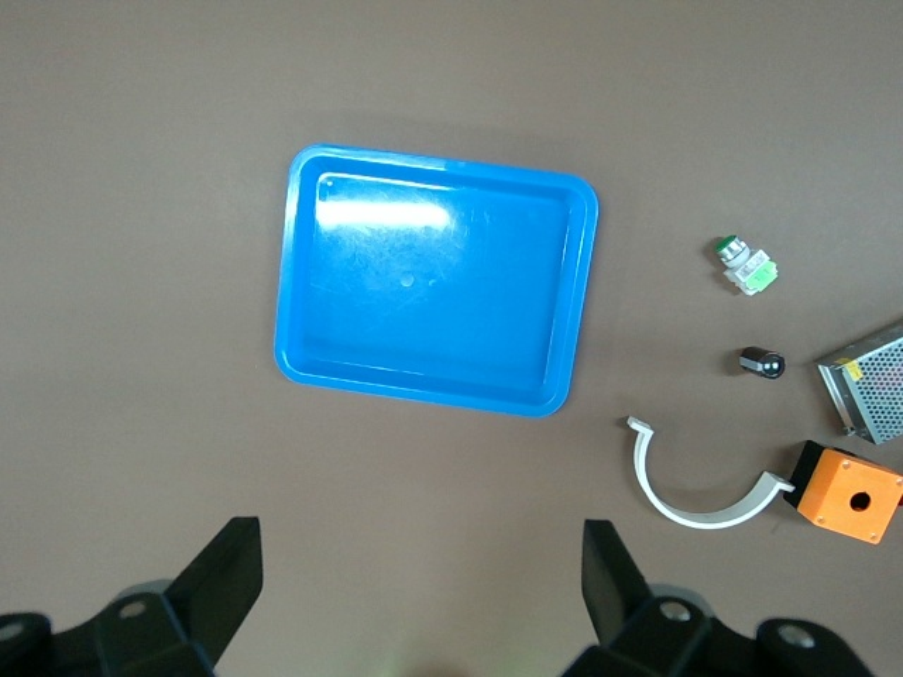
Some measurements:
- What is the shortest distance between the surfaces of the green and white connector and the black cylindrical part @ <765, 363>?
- Around 5.9 centimetres.
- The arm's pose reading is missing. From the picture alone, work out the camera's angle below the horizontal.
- Around 81°.
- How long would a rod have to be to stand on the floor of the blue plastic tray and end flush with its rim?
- Around 2.6 centimetres.
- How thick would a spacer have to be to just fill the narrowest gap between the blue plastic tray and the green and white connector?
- Around 13.0 centimetres.
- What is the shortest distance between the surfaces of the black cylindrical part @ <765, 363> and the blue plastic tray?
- Around 18.1 centimetres.
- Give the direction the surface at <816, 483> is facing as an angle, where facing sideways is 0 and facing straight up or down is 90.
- Around 4°.
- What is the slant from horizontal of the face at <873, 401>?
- Around 4°.
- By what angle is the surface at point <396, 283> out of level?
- Around 0°.
